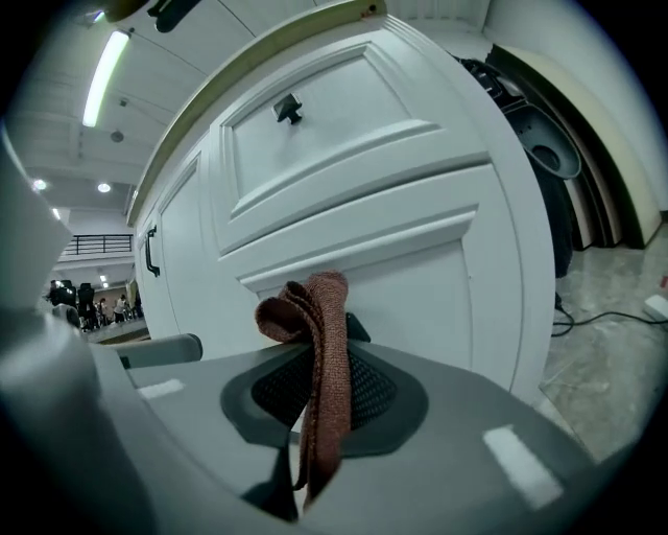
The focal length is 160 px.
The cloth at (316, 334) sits 0.088 m from the camera.
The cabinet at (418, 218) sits 0.105 m from the camera.
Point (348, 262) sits 0.125 m from the camera.
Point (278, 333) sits 0.100 m from the camera.
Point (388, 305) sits 0.120 m from the camera.
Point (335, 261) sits 0.126 m from the camera.
